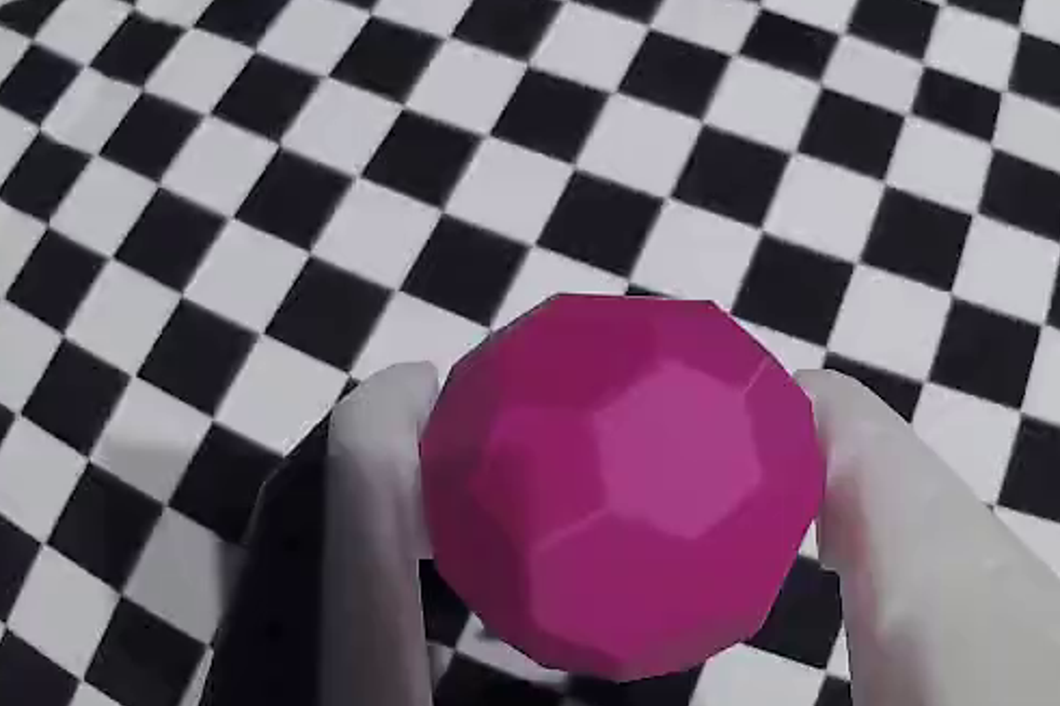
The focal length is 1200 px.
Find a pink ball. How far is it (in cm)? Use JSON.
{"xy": [624, 463], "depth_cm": 9.2}
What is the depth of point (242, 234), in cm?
22.8
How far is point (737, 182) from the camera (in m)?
0.24
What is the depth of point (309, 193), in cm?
23.4
